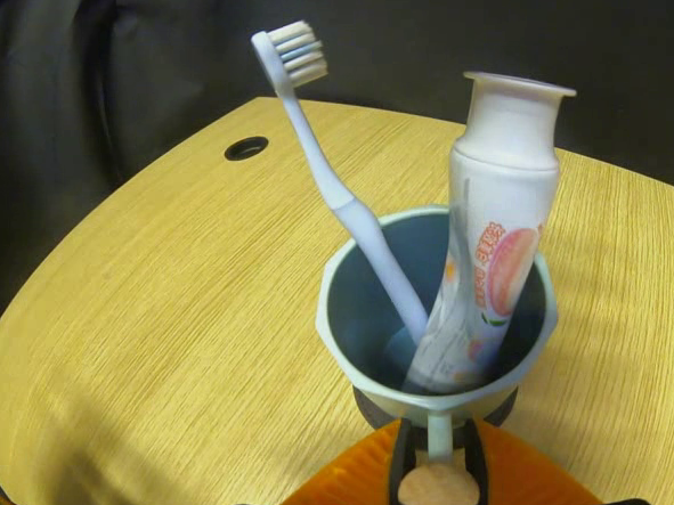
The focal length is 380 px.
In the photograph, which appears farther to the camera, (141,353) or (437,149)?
(437,149)

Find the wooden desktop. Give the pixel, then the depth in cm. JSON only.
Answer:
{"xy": [155, 335], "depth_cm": 24.8}

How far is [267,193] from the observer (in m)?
0.345

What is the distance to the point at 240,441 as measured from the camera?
182 mm

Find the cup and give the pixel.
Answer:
[383, 325]

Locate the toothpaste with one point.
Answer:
[497, 221]

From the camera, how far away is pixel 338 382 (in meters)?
0.200

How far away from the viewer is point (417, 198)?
31.4cm

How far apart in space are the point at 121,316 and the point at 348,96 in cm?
40.8

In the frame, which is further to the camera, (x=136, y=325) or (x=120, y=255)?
(x=120, y=255)

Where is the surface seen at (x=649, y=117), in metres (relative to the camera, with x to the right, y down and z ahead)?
(0.293, -0.161, 0.236)

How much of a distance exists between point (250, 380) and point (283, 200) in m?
0.187

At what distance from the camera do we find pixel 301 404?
193mm

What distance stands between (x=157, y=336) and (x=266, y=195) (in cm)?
17.5

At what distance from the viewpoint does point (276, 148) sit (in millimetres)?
411

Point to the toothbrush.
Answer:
(339,187)

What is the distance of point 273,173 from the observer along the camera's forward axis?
369mm

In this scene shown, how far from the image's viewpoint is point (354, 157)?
375mm

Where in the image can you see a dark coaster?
(505, 407)

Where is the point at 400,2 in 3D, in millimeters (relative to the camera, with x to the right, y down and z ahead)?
(45, -310, 307)

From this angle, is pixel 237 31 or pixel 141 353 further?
pixel 237 31

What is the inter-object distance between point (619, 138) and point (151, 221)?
19.81 inches
